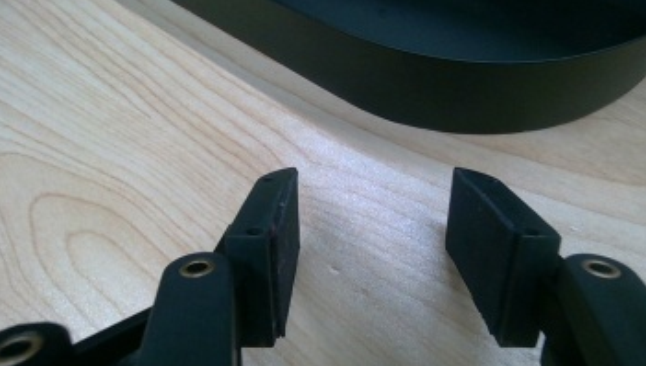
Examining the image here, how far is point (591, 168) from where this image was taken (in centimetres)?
11.4

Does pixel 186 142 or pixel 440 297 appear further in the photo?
pixel 186 142

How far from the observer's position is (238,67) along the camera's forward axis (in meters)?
0.154

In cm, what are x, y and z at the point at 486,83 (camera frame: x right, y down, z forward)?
(4.4, -2.6, 10.4)

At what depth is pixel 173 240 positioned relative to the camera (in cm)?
11.9

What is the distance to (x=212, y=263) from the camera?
6.8 centimetres

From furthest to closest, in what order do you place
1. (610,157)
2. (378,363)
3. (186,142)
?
(186,142) > (610,157) > (378,363)

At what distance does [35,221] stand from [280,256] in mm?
98

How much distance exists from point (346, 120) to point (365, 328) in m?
0.067

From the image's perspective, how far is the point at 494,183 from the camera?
8.4cm

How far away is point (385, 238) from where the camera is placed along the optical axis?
11.1 cm

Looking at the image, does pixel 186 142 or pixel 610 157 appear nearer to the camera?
pixel 610 157

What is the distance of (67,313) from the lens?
0.111m

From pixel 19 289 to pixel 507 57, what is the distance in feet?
0.557

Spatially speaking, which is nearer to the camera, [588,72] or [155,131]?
[588,72]

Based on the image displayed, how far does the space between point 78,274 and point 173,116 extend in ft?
0.195

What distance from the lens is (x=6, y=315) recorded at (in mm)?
113

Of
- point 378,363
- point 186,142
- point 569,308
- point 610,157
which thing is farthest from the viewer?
point 186,142

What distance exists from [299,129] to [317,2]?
65 millimetres

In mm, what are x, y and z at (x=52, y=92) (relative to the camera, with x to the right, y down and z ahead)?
(-105, -35, 159)

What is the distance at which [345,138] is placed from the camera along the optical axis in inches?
5.13

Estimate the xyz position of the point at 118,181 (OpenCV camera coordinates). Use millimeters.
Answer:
(-66, -1, 132)

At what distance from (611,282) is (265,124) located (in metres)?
0.107
